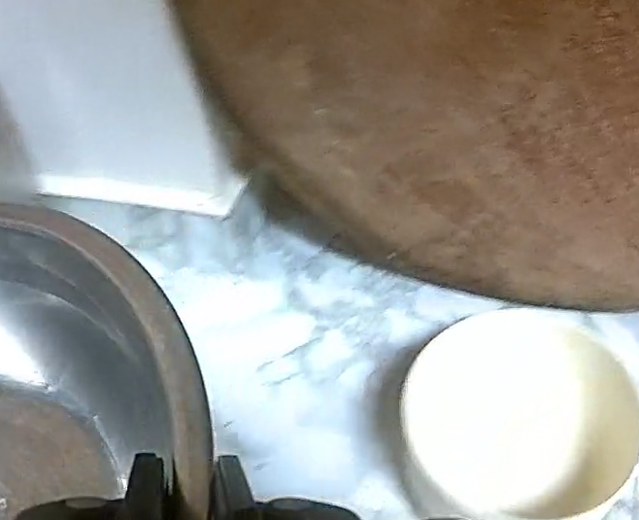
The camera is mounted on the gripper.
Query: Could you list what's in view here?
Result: I can see a shiny metal bowl, a cream bowl, a large round brown object, a plain white object and black gripper jaws, over a marble-patterned surface.
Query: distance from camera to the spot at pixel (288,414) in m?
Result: Around 0.375 m
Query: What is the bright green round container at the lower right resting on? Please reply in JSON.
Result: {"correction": "The round container at the lower right is cream, not bright green.", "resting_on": "a white and grey marble-patterned surface"}
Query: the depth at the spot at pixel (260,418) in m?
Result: Around 0.375 m
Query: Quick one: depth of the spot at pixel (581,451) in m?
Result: Around 0.337 m
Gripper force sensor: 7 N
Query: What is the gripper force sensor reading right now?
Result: It reads 7 N.
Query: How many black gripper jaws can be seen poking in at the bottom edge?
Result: There are two black gripper jaws at the bottom edge.
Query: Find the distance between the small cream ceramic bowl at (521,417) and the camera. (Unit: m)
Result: Around 0.361 m
